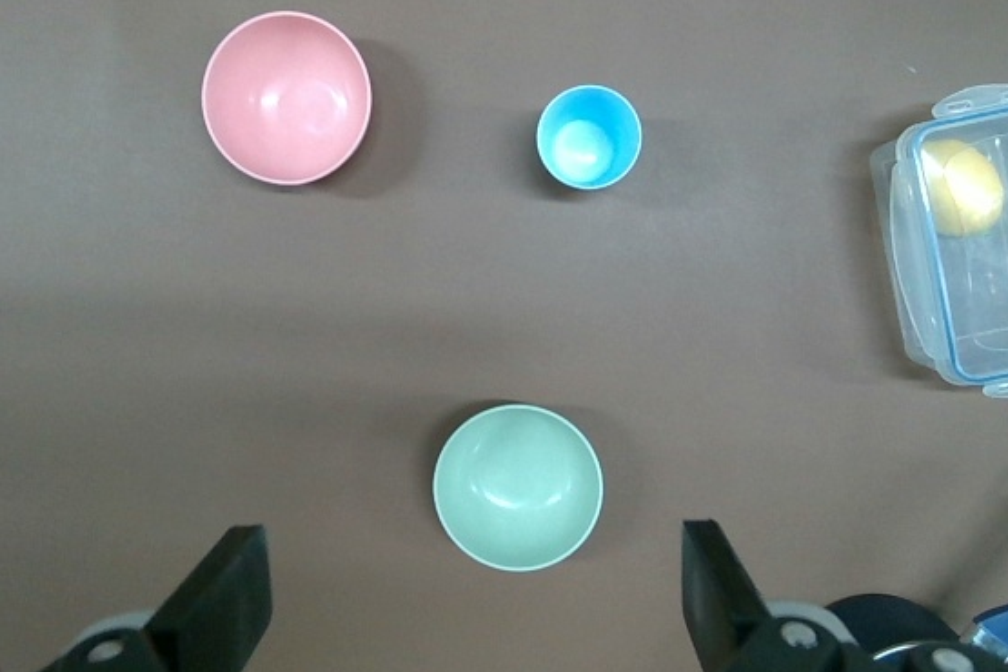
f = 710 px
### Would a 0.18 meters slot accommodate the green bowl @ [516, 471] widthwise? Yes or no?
yes

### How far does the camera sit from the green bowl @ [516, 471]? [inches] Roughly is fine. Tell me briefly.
Looking through the camera, the green bowl @ [516, 471] is about 23 inches away.

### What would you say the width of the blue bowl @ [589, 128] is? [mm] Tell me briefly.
The span of the blue bowl @ [589, 128] from edge to edge is 80 millimeters.

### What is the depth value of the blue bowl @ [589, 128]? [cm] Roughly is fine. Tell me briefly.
The blue bowl @ [589, 128] is at a depth of 58 centimeters.

